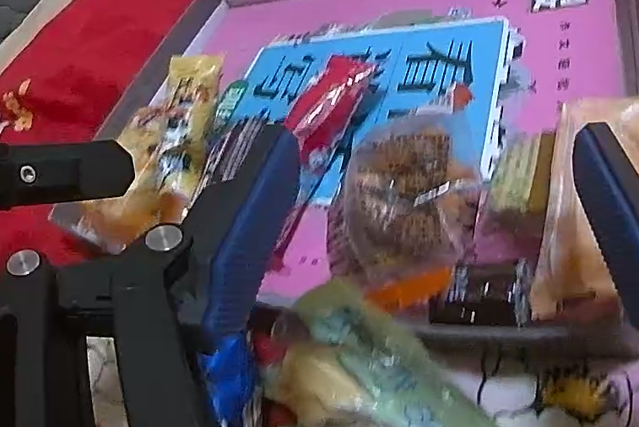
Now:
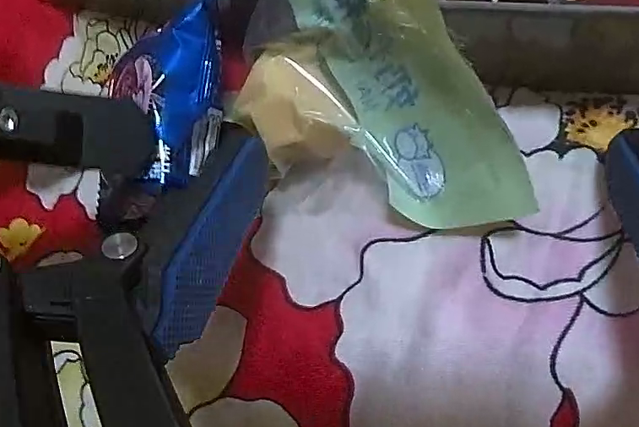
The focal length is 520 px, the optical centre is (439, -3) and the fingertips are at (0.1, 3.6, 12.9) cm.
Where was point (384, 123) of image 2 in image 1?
[394, 400]
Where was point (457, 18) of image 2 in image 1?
[440, 339]
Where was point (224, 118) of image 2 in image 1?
[264, 393]
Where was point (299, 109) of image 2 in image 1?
[324, 402]
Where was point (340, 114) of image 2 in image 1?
[358, 397]
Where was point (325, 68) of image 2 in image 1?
[341, 361]
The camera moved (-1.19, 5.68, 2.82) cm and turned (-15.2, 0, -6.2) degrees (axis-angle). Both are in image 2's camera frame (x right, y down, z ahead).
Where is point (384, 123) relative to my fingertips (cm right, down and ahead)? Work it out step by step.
Same point in image 1: (394, 400)
Lens distortion: too large to triangulate
Estimated depth: about 12.2 cm
Right of the camera = (x - centre x) * depth / focal length = (384 - 439) * 12.2 / 520 = -1.3 cm
Down from the camera = (y - centre y) * depth / focal length = (123 - (-3)) * 12.2 / 520 = 3.0 cm
From the fingertips = (right, down, depth) - fingertips = (-1.3, 3.0, 12.2) - (0.1, 3.6, 12.9) = (-1.4, -0.6, -0.7) cm
Between the fingers? yes
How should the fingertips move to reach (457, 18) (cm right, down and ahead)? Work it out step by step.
Same point in image 1: (440, 339)
Lens distortion: too large to triangulate
Estimated depth: about 12.3 cm
Right of the camera = (x - centre x) * depth / focal length = (457 - 439) * 12.3 / 520 = 0.4 cm
Down from the camera = (y - centre y) * depth / focal length = (18 - (-3)) * 12.3 / 520 = 0.5 cm
From the fingertips = (right, down, depth) - fingertips = (0.4, 0.5, 12.3) - (0.1, 3.6, 12.9) = (0.3, -3.1, -0.6) cm
Between the fingers? no
